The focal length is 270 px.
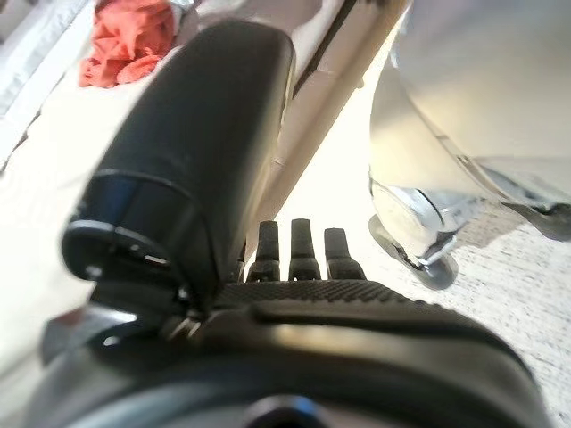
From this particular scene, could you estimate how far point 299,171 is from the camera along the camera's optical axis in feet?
1.993

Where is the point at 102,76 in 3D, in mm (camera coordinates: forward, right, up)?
(496, -292, 242)

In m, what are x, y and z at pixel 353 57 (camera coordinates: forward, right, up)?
(0.587, 0.195, 0.327)

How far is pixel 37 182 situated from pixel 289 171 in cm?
50.1

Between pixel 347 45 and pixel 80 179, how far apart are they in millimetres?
595

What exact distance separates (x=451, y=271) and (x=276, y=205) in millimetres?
381

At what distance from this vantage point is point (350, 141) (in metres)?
0.766

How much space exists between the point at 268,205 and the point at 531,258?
51.3 cm

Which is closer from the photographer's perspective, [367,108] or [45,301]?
[45,301]

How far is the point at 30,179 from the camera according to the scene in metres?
0.548

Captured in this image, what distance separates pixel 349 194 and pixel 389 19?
0.414 m

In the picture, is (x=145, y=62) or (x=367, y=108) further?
(x=367, y=108)

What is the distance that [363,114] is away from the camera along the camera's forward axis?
2.534ft

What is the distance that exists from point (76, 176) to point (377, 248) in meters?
0.647

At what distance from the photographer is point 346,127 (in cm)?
77.7

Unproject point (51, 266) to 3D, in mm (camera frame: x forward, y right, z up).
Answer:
(468, -364, -97)

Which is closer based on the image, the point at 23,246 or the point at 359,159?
the point at 23,246

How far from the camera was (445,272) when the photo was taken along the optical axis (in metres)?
0.534

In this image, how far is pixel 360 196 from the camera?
28.15 inches

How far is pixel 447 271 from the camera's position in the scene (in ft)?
1.760

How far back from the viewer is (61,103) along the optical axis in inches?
24.54
